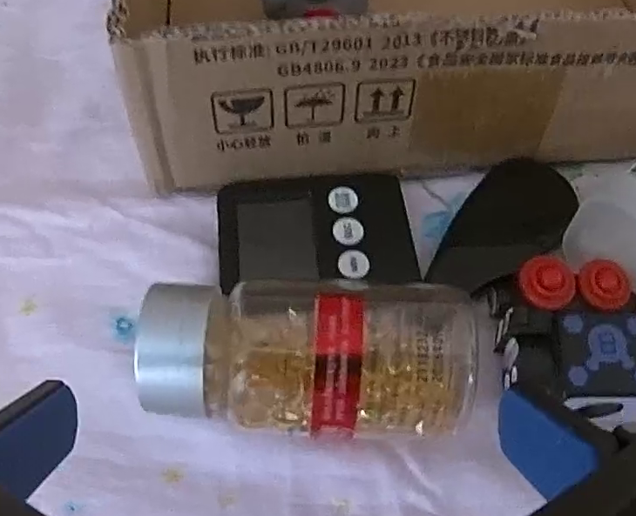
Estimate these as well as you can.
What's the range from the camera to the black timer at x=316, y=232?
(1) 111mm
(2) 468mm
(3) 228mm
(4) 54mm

(3) 228mm

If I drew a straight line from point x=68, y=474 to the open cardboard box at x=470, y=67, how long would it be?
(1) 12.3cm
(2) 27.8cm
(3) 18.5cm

(3) 18.5cm

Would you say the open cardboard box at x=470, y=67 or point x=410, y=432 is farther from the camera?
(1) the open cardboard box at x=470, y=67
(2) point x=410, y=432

(1) the open cardboard box at x=470, y=67

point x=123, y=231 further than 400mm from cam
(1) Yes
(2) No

(2) No

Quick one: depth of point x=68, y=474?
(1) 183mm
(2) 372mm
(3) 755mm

(1) 183mm

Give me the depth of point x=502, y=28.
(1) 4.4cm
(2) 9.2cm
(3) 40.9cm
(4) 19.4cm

(4) 19.4cm

